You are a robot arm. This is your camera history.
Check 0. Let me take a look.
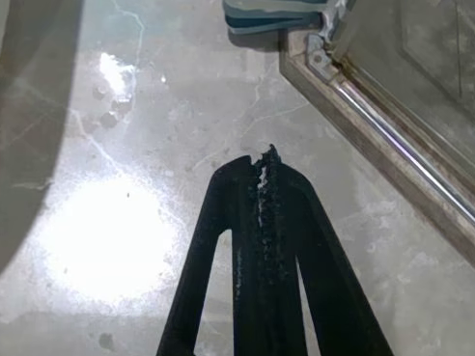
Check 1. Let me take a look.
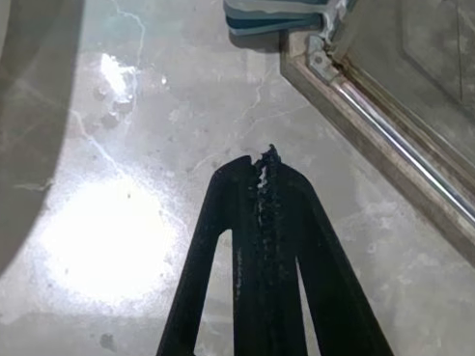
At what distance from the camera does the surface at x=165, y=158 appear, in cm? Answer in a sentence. Measured from the camera, the surface at x=165, y=158 is 66 centimeters away.
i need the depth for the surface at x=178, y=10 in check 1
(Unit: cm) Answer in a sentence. The range from the camera to the surface at x=178, y=10 in check 1 is 71 centimeters.
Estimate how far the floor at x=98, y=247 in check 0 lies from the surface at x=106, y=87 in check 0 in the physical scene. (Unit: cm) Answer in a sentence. The segment joining the surface at x=106, y=87 in check 0 and the floor at x=98, y=247 in check 0 has a length of 18 centimeters.
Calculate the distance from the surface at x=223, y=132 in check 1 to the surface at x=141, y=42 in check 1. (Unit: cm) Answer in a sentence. The distance separating the surface at x=223, y=132 in check 1 and the surface at x=141, y=42 in check 1 is roughly 14 centimeters.
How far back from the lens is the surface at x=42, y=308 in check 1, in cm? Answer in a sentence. Measured from the camera, the surface at x=42, y=308 in check 1 is 61 centimeters away.
